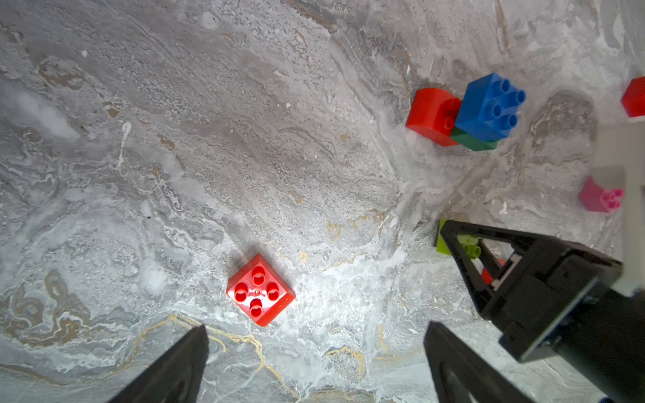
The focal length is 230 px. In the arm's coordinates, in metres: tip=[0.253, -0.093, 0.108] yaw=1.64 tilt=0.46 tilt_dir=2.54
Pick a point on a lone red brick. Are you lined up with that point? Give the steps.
Lone red brick: pixel (259, 289)
Going straight down, the gripper lands at: (282, 258)
Gap right in the picture ~ -0.020 m
Gap up in the picture ~ -0.013 m
Picture right, in the arm's axes = (cos(yaw), sin(yaw)) = (cos(1.64), sin(1.64)) = (-0.069, 0.998)
Picture up, in the arm's axes = (-sin(yaw), cos(yaw)) = (-0.998, -0.069)
Move = gap right * picture right + gap up * picture up = -0.020 * (-0.069, 0.998) + (-0.013) * (-0.998, -0.069) = (0.014, -0.019) m
Target = tip + move = (0.253, -0.093) + (0.014, -0.019) = (0.267, -0.112) m
Length of the move = sqrt(0.014**2 + (-0.019)**2) = 0.024 m
Lined up (within 0.02 m)? 0.024 >= 0.02, so no
